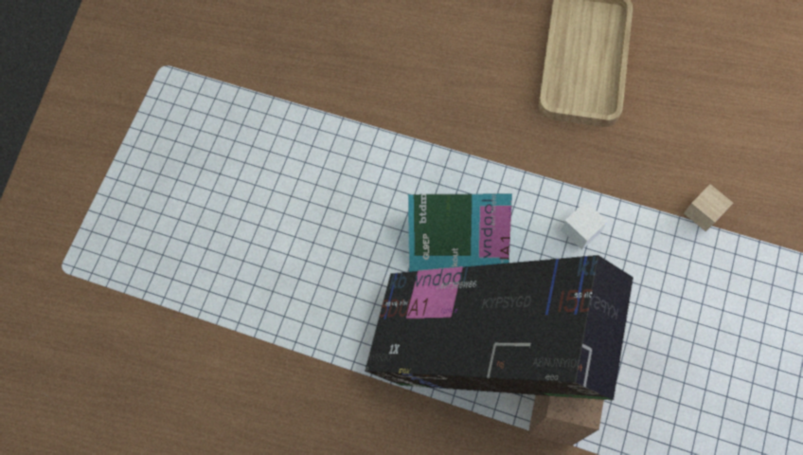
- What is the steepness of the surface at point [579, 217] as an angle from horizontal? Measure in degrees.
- 0 degrees
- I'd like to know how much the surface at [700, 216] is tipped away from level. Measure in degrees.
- 89 degrees
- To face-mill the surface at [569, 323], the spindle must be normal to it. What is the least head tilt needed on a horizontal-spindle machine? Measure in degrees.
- 44 degrees
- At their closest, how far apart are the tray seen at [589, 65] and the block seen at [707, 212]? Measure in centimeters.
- 9.9 centimeters
